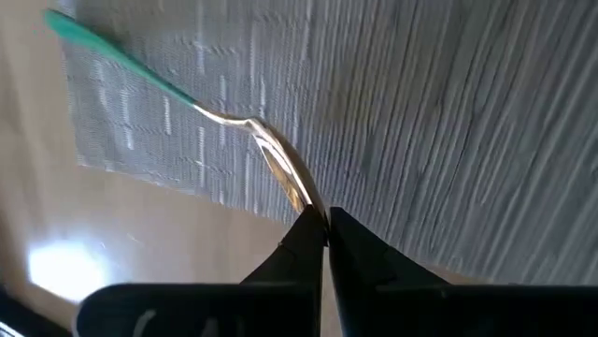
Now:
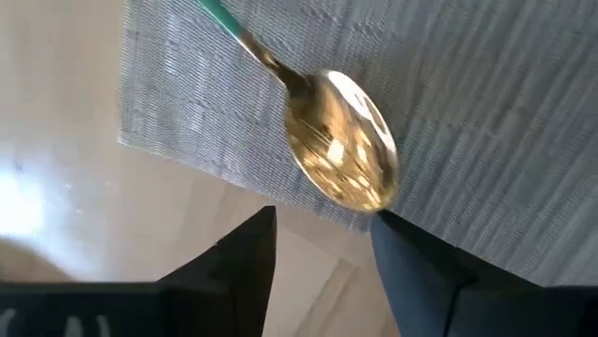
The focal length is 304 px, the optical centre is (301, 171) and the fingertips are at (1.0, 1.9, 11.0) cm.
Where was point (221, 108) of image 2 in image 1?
[143, 127]
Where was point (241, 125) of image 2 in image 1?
[158, 139]
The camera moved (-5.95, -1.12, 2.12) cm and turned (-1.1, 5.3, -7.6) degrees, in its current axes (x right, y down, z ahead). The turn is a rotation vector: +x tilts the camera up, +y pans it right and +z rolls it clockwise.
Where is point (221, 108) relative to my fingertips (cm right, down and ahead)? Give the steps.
Same point in image 1: (143, 127)
Lens distortion: small
Corrected for the turn = (143, 127) rotated by (1.1, -5.3, 7.6) degrees = (113, 95)
Disparity in x = 113 − 221 = -108 px
Pixels from centre = 113 − 301 = -188 px
Depth = (focal length × move right − pixels from centre × move ahead) ÷ disparity = (304 × (-5.95) − (-188) × 2.12) ÷ (-108) = (-1808.8 − (-398.56)) ÷ (-108) = -1410.24 ÷ (-108) = 13.1 cm
Right of the camera = (x − centre x) × depth ÷ focal length = (221 − 301) × 13.1 ÷ 304 = -3.4 cm
Down from the camera = (y − centre y) × depth ÷ focal length = (108 − 171) × 13.1 ÷ 304 = -2.7 cm
Offset = (right, down, depth) − fingertips = (-3.4, -2.7, 13.1) − (1.0, 1.9, 11.0) = (-4.4, -4.6, 2.1) cm
If I closed now, would that point be between the fingertips? no
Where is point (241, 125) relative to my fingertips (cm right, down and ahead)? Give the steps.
Same point in image 1: (158, 139)
Lens distortion: small
Corrected for the turn = (158, 139) rotated by (1.1, -5.3, 7.6) degrees = (128, 110)
Disparity in x = 128 − 241 = -113 px
Pixels from centre = 128 − 301 = -173 px
Depth = (focal length × move right − pixels from centre × move ahead) ÷ disparity = (304 × (-5.95) − (-173) × 2.12) ÷ (-113) = (-1808.8 − (-366.76)) ÷ (-113) = -1442.04 ÷ (-113) = 12.8 cm
Right of the camera = (x − centre x) × depth ÷ focal length = (241 − 301) × 12.8 ÷ 304 = -2.5 cm
Down from the camera = (y − centre y) × depth ÷ focal length = (125 − 171) × 12.8 ÷ 304 = -1.9 cm
Offset = (right, down, depth) − fingertips = (-2.5, -1.9, 12.8) − (1.0, 1.9, 11.0) = (-3.5, -3.8, 1.8) cm
If I closed now, would that point be between the fingertips? no
